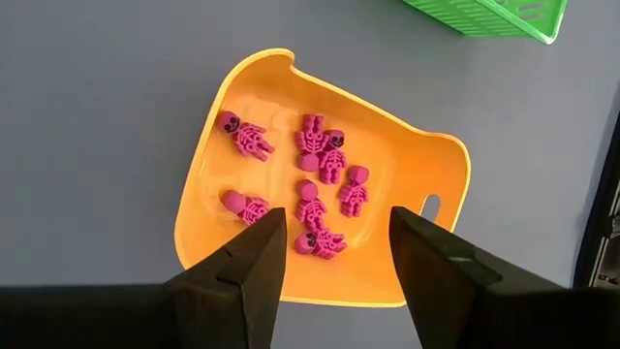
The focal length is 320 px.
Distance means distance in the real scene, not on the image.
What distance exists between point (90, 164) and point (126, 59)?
0.05 metres

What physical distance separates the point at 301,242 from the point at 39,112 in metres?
0.14

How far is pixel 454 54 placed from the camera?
244mm

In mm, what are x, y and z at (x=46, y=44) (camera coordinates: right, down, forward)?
(-114, -57, 136)

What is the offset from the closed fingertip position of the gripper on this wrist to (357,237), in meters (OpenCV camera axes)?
(0.025, 0.025, 0.116)

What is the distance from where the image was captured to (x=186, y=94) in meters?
0.16

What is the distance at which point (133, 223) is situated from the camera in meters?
0.16

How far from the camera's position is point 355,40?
203mm

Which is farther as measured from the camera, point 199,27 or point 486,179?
point 486,179

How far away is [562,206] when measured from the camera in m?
0.36

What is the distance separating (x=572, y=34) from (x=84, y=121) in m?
0.42

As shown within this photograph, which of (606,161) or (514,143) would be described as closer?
(514,143)

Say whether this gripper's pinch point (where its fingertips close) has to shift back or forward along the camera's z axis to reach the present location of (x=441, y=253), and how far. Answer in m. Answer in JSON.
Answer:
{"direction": "back", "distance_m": 0.036}

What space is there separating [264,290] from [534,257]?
0.39 meters

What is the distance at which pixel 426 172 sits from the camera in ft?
0.68

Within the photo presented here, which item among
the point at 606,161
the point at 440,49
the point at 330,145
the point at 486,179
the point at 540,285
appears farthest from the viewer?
the point at 606,161

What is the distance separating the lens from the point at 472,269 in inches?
2.54

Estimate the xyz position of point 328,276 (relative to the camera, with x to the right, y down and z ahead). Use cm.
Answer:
(1.3, 5.9, 18.3)

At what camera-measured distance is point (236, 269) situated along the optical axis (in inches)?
2.55

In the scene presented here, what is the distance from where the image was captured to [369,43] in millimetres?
208

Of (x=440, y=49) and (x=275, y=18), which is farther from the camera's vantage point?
(x=440, y=49)

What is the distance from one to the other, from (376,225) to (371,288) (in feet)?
0.17

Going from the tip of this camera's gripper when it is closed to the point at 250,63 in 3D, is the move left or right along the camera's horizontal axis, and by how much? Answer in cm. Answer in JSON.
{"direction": "left", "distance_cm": 3.2}

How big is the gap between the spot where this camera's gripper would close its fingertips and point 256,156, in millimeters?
84

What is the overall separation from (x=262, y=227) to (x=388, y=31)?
7.14 inches

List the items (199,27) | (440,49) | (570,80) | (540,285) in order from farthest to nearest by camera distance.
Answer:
(570,80) > (440,49) > (199,27) > (540,285)

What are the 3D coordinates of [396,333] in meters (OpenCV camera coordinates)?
(0.078, 0.136, 0.272)
